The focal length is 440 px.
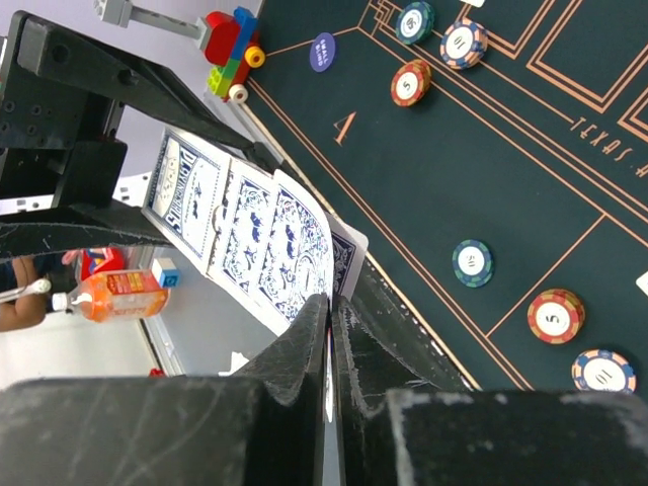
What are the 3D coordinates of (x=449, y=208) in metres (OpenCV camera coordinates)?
(0.124, -0.035, 0.434)

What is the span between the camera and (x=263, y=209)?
20.2 centimetres

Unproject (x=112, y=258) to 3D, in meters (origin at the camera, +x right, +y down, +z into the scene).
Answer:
(-0.577, 0.043, 1.209)

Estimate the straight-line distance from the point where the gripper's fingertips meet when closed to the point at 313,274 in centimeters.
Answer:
3.4

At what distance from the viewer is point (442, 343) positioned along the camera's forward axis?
1.454 ft

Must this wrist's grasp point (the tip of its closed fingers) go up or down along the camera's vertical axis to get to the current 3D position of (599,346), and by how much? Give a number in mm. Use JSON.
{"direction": "down", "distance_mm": 53}

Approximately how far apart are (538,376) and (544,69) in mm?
260

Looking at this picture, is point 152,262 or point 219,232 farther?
point 152,262

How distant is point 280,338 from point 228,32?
617 mm

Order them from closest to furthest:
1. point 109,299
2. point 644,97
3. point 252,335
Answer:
1. point 644,97
2. point 252,335
3. point 109,299

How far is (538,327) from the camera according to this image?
0.356 metres

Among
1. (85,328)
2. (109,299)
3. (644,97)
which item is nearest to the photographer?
(644,97)

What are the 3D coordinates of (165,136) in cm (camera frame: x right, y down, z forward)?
(-9.6, -6.5, 26.9)

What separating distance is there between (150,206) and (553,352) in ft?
1.096

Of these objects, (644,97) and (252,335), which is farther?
(252,335)

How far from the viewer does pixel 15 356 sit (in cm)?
253.4

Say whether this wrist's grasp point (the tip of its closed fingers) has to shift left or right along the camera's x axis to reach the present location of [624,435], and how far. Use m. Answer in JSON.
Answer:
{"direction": "right", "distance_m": 0.021}

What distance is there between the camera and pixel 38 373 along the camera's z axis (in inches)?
99.22

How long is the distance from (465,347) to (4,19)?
696 millimetres

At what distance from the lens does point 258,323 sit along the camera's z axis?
2.237 ft

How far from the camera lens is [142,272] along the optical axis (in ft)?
2.917

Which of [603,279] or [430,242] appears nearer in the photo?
[603,279]

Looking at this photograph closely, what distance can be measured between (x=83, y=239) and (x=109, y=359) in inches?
113.72

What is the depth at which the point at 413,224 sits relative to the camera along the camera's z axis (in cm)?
46.7

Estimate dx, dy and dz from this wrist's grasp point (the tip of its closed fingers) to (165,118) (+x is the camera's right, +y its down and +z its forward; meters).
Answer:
(-0.086, -0.095, 0.091)

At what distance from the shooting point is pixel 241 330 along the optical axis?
72.0cm

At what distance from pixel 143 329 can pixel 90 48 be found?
3.100 m
